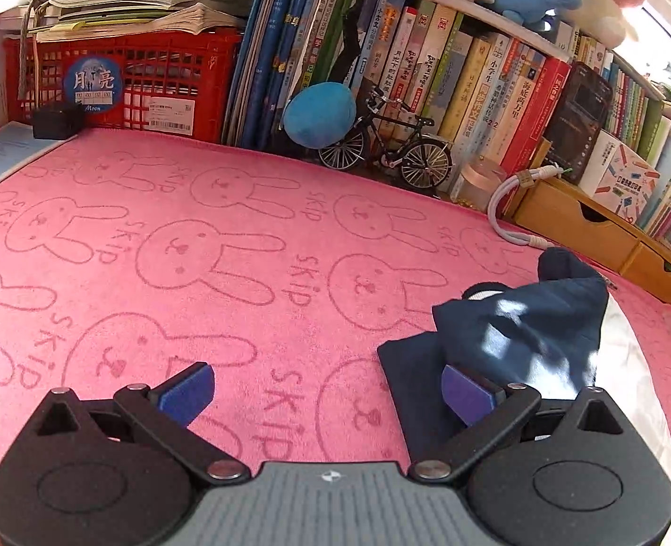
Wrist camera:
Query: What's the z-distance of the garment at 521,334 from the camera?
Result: About 16.2 centimeters.
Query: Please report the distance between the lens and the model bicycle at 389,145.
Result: About 39.8 centimeters.
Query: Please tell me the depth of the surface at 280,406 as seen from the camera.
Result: About 16.8 centimeters.
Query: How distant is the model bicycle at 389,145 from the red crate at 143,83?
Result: About 29.7 centimeters.
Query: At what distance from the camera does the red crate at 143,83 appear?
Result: About 31.2 centimeters.
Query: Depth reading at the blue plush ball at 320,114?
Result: About 32.4 centimeters.
